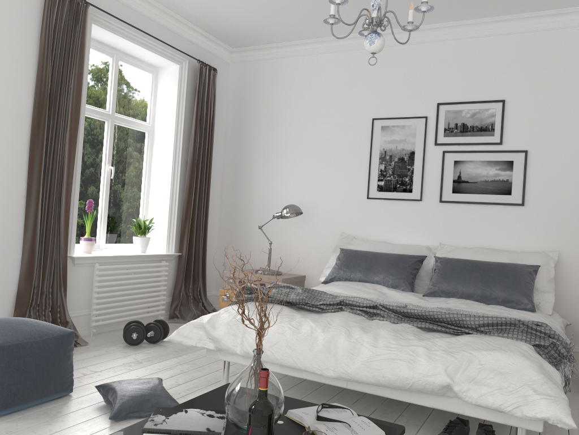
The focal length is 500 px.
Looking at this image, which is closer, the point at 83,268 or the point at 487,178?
the point at 83,268

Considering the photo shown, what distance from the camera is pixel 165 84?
17.2 ft

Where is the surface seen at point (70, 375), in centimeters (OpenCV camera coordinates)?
(-123, 89, 282)

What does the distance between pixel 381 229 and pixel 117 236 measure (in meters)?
2.62

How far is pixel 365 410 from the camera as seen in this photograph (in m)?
2.93

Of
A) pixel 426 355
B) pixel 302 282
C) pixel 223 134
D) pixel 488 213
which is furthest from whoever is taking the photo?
pixel 223 134

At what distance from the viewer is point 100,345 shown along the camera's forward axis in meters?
3.94

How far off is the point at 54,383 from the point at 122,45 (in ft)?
10.5

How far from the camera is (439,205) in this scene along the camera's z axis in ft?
15.4

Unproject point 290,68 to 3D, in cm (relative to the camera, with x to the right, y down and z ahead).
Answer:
(1, -164, 552)

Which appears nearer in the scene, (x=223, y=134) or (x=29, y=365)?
(x=29, y=365)

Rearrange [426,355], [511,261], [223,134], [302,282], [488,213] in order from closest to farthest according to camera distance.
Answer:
[426,355], [511,261], [488,213], [302,282], [223,134]

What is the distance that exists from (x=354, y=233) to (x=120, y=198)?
2364mm

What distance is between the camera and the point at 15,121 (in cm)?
360

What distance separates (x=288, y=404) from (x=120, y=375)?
64.8 inches

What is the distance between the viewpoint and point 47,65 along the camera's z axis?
12.2ft

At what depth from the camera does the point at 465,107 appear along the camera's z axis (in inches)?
182

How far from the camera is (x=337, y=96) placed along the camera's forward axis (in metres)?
5.24

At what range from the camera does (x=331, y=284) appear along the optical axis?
4334 millimetres

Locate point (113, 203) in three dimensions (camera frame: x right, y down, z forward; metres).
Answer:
(-1.72, -0.14, 4.91)

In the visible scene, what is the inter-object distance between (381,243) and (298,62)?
2.22m

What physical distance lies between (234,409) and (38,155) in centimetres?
283

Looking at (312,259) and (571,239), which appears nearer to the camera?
(571,239)
